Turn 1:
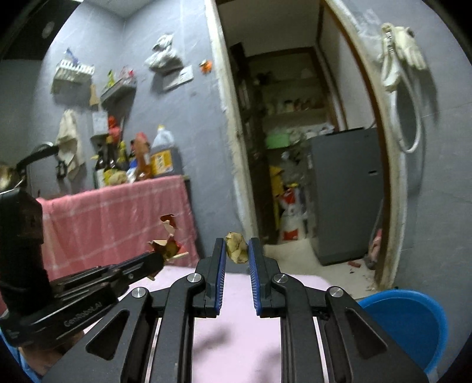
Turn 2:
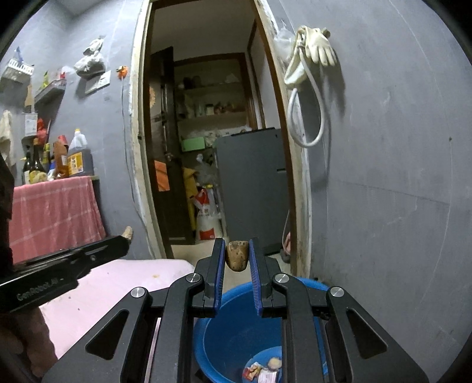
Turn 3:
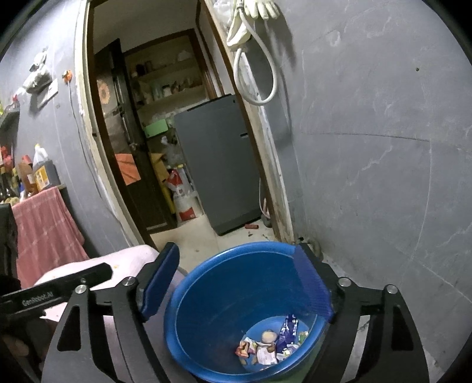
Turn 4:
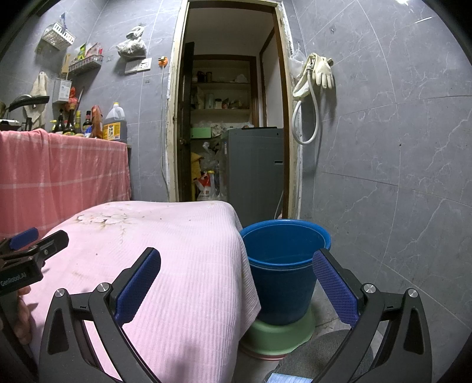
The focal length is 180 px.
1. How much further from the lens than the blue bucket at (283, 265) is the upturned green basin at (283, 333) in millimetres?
It's 77 millimeters deeper.
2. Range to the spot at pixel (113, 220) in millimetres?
Somewhere near 336 millimeters.
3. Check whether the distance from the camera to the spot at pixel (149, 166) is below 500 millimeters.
No
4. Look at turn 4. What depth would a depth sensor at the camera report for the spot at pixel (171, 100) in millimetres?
Somewhere near 854 millimeters.
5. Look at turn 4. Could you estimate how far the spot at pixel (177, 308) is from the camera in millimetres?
That's 157 millimeters.
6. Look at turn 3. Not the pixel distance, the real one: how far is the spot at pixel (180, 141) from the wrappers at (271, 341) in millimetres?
Just about 1032 millimeters.
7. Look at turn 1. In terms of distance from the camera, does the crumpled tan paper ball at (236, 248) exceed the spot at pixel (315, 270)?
No
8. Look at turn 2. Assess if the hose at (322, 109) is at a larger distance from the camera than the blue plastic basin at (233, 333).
Yes
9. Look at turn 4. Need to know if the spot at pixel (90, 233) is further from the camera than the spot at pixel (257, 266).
No
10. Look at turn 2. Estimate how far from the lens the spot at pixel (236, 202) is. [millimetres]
1135 millimeters from the camera.
